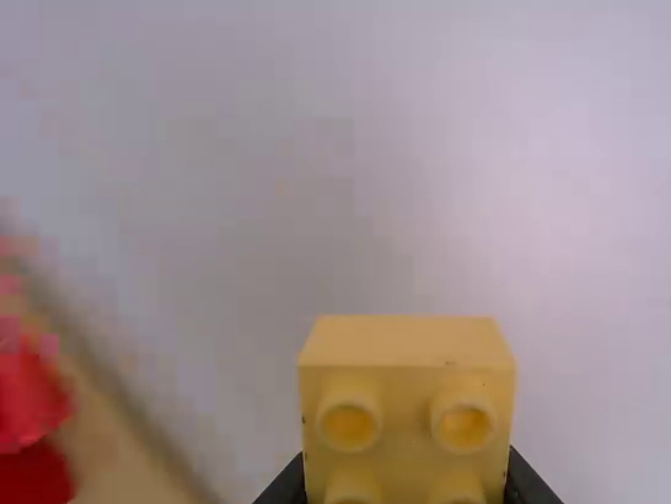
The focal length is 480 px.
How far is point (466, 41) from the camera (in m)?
0.141
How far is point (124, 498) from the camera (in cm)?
17.3
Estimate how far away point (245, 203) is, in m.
0.152
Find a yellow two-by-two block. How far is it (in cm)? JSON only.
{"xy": [408, 393], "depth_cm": 7.1}
